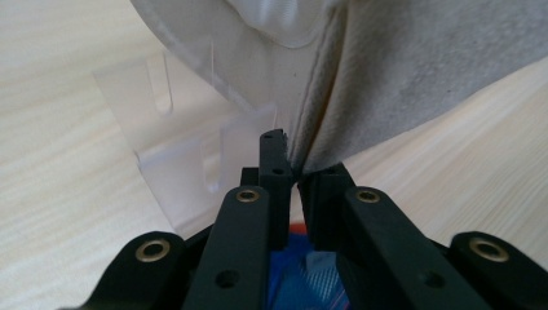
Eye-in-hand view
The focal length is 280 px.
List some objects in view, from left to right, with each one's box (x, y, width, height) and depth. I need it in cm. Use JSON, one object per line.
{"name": "clear plastic holder", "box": [94, 53, 183, 185], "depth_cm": 12.5}
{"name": "blue plastic object", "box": [268, 234, 82, 76], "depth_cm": 14.5}

